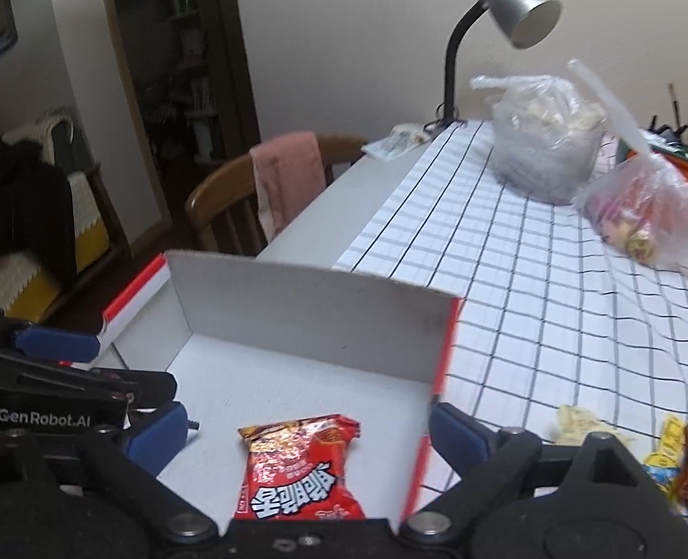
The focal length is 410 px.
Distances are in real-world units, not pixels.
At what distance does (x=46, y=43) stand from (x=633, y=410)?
2.275 m

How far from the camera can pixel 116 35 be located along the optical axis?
152.3cm

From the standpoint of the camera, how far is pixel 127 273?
5.928ft

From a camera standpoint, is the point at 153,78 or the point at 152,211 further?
the point at 153,78

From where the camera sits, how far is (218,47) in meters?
2.266

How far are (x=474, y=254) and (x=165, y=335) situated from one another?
0.388m

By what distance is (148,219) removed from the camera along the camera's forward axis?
2.032 meters

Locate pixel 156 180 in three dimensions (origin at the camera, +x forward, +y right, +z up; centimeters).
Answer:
(204.5, -103.0, 56.8)

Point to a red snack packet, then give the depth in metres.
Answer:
[300, 470], 0.266 metres

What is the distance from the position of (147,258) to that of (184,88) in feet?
6.038

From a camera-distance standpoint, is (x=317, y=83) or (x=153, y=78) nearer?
(x=317, y=83)

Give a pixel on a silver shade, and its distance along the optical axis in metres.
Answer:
(516, 6), 0.549 metres

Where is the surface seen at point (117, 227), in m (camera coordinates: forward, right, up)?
(1.723, -1.073, 0.267)

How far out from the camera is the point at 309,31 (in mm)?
985

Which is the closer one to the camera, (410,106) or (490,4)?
(490,4)

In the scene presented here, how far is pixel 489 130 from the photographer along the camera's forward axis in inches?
32.64

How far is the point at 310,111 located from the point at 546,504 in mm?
1214

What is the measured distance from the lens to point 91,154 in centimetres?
160.5

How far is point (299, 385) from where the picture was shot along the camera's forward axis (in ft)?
1.201
